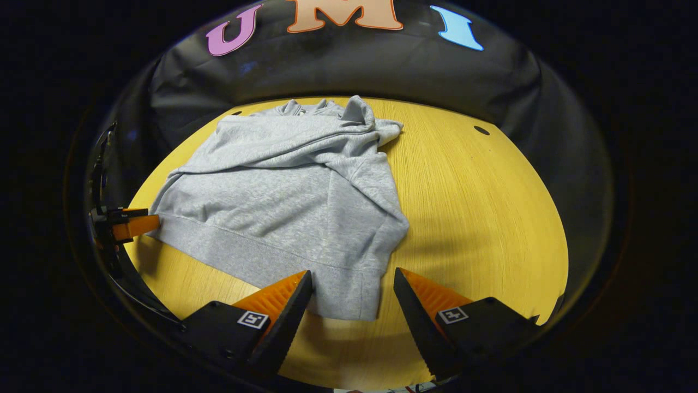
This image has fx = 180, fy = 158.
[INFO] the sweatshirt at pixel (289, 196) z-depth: 21 cm.
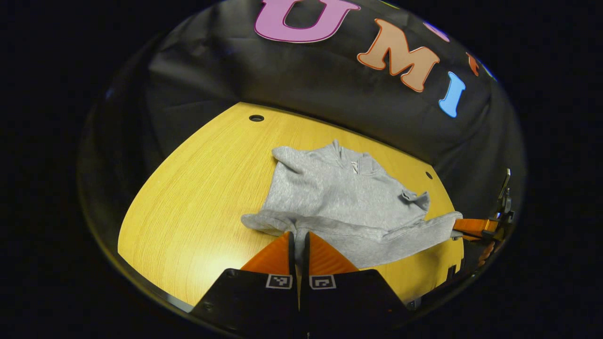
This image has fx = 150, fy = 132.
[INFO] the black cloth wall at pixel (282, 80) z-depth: 40 cm.
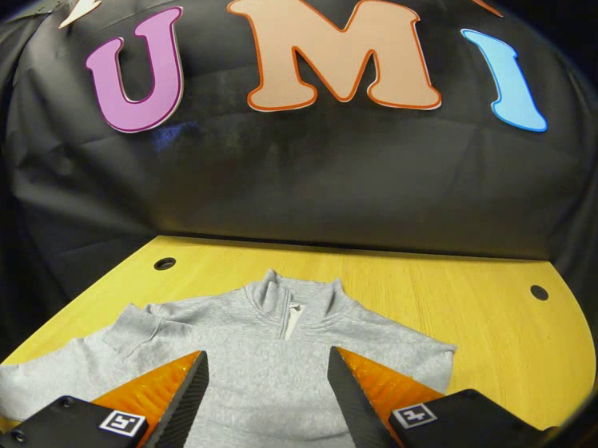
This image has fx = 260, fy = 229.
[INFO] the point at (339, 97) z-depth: 41 cm.
